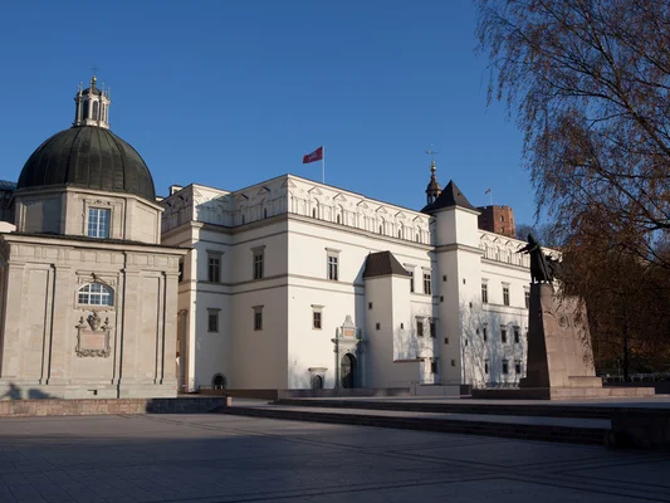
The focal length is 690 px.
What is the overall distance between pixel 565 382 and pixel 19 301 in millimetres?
27935

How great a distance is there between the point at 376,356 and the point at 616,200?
41.2 metres

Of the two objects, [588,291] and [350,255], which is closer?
[588,291]

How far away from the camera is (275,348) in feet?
158

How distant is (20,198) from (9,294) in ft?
24.1

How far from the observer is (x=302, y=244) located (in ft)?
163

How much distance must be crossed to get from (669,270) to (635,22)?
4677 millimetres

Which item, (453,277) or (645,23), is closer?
(645,23)

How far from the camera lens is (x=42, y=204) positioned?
134 ft

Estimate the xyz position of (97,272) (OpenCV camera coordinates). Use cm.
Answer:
(-1340, 117, 3919)

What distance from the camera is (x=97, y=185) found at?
136 ft

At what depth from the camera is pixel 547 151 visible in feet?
44.3

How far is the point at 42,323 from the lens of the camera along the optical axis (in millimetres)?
37074

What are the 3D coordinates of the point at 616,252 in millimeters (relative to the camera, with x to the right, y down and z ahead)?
(5349, 13, 13173)

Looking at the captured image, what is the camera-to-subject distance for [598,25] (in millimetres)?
13205

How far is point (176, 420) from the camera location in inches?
1045

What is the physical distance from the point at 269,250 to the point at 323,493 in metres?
40.4

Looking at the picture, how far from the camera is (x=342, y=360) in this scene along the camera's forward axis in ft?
170

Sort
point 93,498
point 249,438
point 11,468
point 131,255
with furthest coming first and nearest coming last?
point 131,255 → point 249,438 → point 11,468 → point 93,498

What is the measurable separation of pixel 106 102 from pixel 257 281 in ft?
53.1

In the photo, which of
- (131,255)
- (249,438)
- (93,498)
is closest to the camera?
(93,498)

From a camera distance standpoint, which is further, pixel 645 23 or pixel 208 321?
pixel 208 321

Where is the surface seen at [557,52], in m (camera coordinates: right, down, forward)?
(4.31, -3.86, 13.43)
